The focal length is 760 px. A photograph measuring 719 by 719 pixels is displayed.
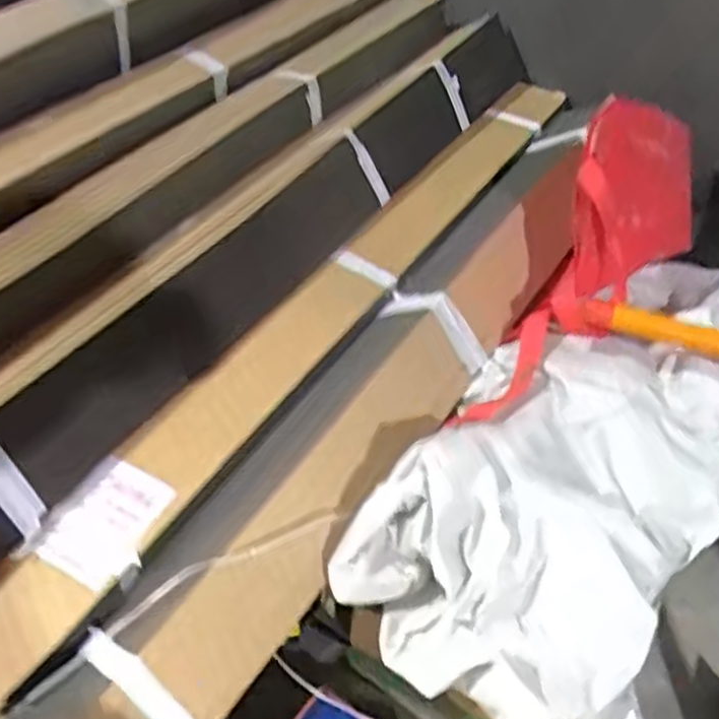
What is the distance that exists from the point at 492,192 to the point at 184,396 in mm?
464

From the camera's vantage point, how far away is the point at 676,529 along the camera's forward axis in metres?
0.700

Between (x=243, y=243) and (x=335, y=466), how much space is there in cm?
25.8

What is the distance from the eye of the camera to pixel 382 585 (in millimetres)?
617

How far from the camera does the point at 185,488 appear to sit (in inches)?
26.52

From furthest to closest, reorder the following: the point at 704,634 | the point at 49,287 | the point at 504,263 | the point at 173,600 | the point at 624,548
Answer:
the point at 704,634
the point at 504,263
the point at 49,287
the point at 624,548
the point at 173,600

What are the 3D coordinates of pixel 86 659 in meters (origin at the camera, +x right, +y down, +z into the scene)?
(-0.208, 0.228, 0.581)

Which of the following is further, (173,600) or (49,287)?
(49,287)

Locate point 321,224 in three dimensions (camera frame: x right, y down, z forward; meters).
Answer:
(-0.042, -0.148, 0.839)

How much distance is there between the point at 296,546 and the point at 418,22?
68.3 cm

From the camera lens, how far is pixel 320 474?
65.7 centimetres

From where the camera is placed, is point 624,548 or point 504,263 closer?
point 624,548

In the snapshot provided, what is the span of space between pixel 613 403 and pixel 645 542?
0.439 feet

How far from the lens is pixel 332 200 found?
0.832m

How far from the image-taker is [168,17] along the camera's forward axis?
0.792 meters

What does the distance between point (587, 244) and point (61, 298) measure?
1.675 ft

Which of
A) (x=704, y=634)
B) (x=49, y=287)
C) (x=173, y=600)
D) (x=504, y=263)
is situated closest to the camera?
(x=173, y=600)

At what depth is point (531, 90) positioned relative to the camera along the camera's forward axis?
1019 millimetres

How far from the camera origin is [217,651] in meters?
0.589

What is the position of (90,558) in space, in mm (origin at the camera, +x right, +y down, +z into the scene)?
(-223, 165, 633)

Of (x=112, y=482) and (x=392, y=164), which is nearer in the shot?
(x=112, y=482)

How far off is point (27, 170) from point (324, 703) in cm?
56.7

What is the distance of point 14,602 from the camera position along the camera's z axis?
605 mm
